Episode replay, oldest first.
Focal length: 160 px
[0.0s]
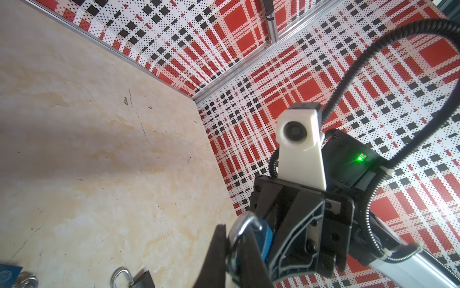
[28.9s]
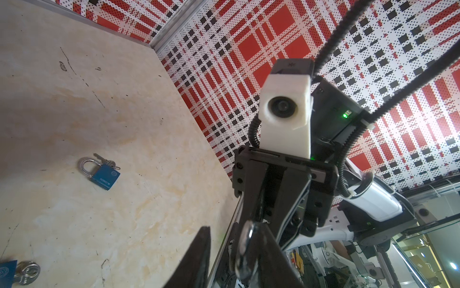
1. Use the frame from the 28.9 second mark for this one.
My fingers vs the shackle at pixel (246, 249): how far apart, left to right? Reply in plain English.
My estimate is 0.3 inches to the right.
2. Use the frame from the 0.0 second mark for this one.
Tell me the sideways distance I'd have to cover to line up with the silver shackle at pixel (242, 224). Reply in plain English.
About 0.2 inches to the right, I think.
